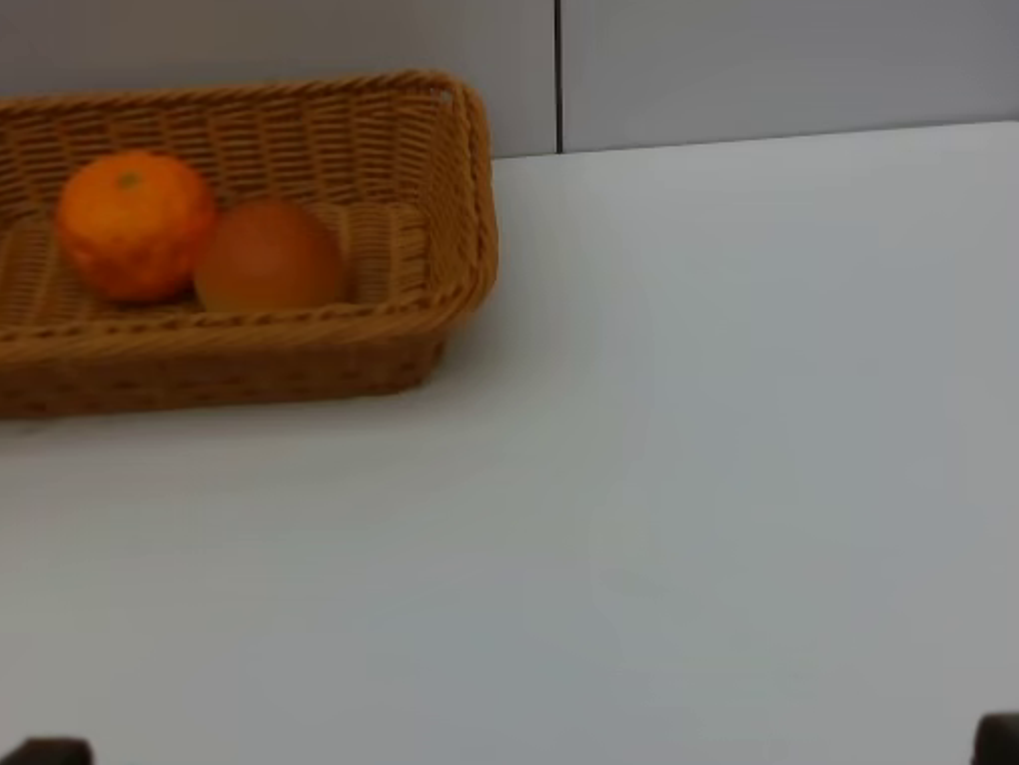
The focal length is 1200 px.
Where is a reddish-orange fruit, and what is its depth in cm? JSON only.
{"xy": [137, 213], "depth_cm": 54.9}
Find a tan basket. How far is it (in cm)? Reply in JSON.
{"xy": [389, 151], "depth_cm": 62.6}
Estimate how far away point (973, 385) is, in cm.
53.1
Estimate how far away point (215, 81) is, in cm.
63.2
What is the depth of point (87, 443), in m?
0.545
